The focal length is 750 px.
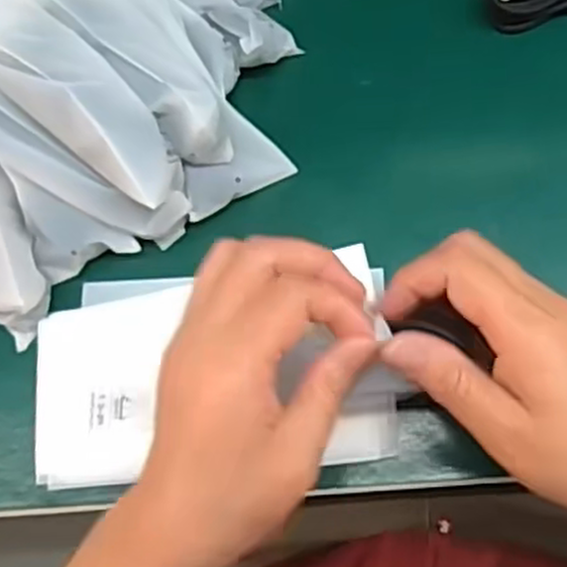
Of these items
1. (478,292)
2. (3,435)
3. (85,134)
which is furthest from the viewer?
(3,435)

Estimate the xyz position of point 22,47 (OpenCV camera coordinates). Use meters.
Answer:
(-0.123, -0.112, 0.357)

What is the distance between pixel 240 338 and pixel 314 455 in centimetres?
5.2

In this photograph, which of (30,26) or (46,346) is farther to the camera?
(46,346)

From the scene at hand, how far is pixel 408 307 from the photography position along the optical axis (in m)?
0.304

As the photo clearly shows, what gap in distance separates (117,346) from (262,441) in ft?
0.502

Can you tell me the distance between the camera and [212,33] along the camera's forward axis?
40.7 centimetres

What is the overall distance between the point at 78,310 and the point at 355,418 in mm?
158

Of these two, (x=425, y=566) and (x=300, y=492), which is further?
(x=425, y=566)

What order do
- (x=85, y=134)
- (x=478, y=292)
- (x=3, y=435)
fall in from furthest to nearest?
(x=3, y=435), (x=85, y=134), (x=478, y=292)

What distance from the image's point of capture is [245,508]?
28.0 cm

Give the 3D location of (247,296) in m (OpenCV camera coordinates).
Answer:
(-0.013, 0.004, 0.292)

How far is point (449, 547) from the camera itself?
15.06 inches

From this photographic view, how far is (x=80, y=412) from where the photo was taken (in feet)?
1.299

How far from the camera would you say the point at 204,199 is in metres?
0.401

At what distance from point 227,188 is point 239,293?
0.396 feet

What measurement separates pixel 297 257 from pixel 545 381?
106 mm

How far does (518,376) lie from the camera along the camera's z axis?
11.16 inches

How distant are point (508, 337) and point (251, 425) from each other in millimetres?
99

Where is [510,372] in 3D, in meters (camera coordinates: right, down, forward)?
(0.087, 0.033, 0.286)

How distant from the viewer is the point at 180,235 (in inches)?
16.46

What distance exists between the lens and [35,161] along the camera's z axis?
0.389m

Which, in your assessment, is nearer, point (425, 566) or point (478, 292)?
point (478, 292)
